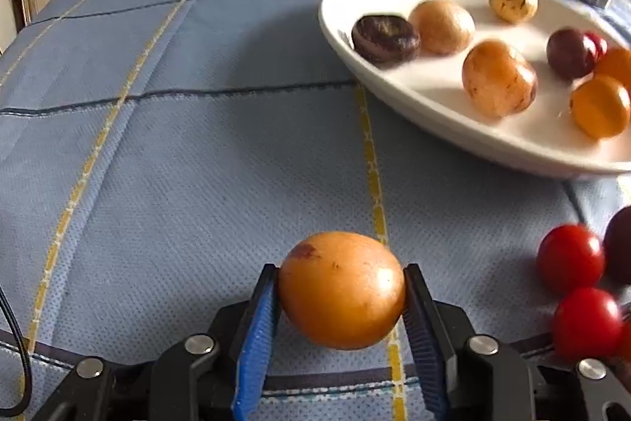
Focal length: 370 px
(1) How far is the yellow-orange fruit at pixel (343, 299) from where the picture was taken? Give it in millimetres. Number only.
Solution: 100
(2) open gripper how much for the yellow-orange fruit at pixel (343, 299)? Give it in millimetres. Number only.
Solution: 39
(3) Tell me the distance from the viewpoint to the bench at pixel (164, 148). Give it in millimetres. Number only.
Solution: 185
